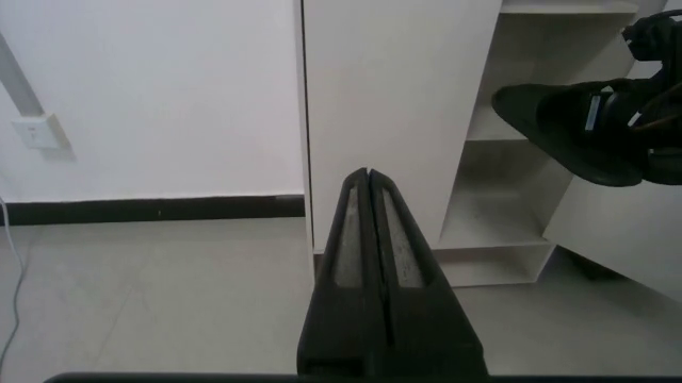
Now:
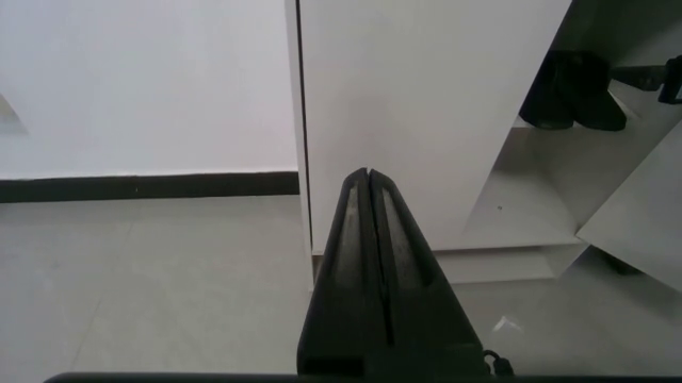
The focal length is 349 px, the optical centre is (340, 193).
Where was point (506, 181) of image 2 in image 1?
[480, 196]
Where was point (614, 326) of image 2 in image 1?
[586, 322]
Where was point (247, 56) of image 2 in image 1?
[263, 96]
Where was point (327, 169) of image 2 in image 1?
[328, 171]
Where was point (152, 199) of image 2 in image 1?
[174, 220]
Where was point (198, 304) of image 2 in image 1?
[213, 307]
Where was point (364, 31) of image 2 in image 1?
[353, 63]
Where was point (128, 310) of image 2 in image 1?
[150, 312]
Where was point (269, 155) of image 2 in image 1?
[277, 180]
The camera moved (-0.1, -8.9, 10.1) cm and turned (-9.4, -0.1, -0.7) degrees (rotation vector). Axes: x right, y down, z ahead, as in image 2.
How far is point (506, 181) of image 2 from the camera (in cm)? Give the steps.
Match in image 1: (480, 196)
Lens distortion: small
With the camera's turn undone = (480, 196) rotated by (9.4, 0.1, 0.7) degrees = (483, 140)
Shift in y = 140 − 181 = -41 px
Pixels from centre = 140 − 193 = -53 px
Depth = (focal length × move down − pixels from centre × move ahead) ÷ shift = (349 × (-8.9) − (-53) × 10.1) ÷ (-41) = (-3106.1 − (-535.3)) ÷ (-41) = -2570.8 ÷ (-41) = 62.7 cm
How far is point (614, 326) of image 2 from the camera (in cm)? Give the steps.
Match in image 1: (586, 322)
Lens distortion: small
With the camera's turn undone = (586, 322) rotated by (9.4, 0.1, 0.7) degrees = (574, 263)
Shift in y = 263 − 326 = -63 px
Pixels from centre = 263 − 193 = 70 px
Depth = (focal length × move down − pixels from centre × move ahead) ÷ shift = (349 × (-8.9) − 70 × 10.1) ÷ (-63) = (-3106.1 − 707) ÷ (-63) = -3813.1 ÷ (-63) = 60.5 cm
